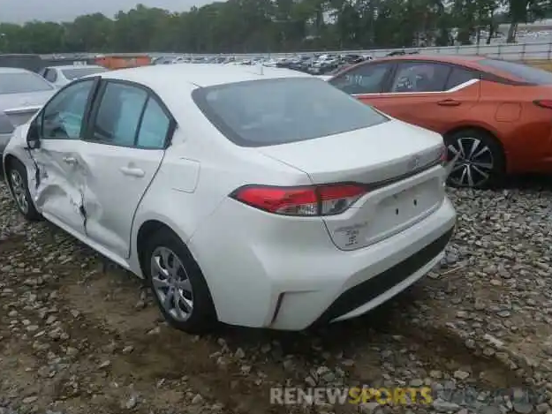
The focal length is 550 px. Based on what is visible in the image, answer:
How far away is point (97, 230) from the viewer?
376cm

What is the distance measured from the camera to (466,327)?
3217 millimetres

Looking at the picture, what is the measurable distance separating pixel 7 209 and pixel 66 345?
3.12 m

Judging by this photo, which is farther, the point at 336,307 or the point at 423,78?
the point at 423,78

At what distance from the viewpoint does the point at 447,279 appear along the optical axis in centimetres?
382

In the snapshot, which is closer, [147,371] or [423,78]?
[147,371]

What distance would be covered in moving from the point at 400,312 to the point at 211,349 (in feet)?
3.88

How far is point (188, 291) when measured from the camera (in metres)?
3.07

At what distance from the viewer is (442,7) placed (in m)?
75.8

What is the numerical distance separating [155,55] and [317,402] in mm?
82484

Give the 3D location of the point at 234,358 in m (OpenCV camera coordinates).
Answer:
(-0.23, 0.83, 3.02)

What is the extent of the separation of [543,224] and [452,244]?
99 cm

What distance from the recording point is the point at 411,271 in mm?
2988

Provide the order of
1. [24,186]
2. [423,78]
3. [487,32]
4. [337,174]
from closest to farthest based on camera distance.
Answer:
[337,174] < [24,186] < [423,78] < [487,32]

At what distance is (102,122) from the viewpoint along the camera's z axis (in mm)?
3713

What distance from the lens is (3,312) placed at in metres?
3.67

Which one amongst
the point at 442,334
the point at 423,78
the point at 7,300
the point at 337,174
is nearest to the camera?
the point at 337,174

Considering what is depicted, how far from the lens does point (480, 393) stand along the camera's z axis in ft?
8.79

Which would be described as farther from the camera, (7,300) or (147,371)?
(7,300)

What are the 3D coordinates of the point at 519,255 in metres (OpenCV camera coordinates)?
(1.83, 0.37, 4.14)

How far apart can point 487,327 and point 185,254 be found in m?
1.79

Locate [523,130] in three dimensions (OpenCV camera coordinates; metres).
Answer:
(2.37, -0.74, 5.28)

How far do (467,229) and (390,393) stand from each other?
2.33 metres
